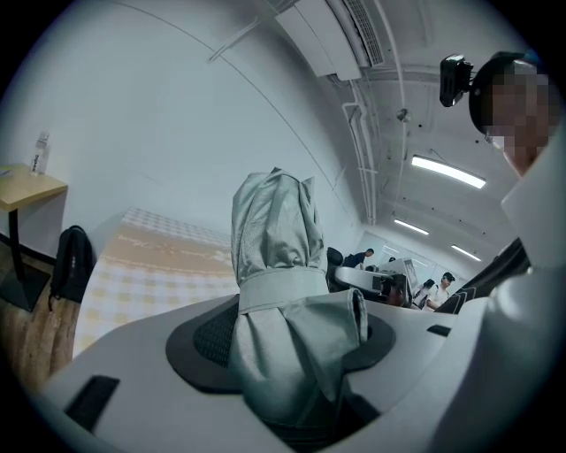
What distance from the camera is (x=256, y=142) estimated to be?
3.810 ft

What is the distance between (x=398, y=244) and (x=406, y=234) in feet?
1.617

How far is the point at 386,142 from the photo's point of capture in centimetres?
210.0

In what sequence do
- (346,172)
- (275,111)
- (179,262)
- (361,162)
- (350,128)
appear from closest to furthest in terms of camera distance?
(179,262)
(275,111)
(350,128)
(361,162)
(346,172)

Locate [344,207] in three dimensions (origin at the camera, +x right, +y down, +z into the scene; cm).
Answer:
(153.1, -48.5, 311.8)

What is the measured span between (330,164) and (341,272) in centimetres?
239.0

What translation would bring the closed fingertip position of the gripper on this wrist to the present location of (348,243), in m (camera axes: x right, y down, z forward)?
(2.268, 0.533, 4.252)

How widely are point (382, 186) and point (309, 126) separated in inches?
131.78

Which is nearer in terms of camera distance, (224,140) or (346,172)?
(224,140)

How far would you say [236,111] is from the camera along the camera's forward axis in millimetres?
907

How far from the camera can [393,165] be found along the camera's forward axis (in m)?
2.628

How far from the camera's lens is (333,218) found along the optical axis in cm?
290.3

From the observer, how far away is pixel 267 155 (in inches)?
50.89

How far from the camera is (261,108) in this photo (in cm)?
102.9

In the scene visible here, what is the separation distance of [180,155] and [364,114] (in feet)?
6.784

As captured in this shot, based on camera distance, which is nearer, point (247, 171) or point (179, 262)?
point (179, 262)

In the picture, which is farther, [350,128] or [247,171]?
[350,128]

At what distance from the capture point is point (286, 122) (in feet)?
4.172

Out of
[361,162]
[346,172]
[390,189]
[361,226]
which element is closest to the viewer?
[361,162]

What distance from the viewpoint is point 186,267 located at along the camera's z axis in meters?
0.479

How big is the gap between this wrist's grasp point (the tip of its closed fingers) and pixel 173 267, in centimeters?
55.5

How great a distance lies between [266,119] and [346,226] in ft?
11.177

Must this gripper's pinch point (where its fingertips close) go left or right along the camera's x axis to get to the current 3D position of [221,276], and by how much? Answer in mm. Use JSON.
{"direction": "left", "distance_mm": 290}

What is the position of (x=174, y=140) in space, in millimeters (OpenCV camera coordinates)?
(-784, -632, 708)

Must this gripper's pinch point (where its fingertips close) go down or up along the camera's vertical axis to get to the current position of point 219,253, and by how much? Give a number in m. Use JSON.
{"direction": "down", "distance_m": 0.113}

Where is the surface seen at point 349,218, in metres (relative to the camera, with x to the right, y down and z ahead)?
(1.949, -0.259, 3.635)

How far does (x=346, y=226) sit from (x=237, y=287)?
3757 millimetres
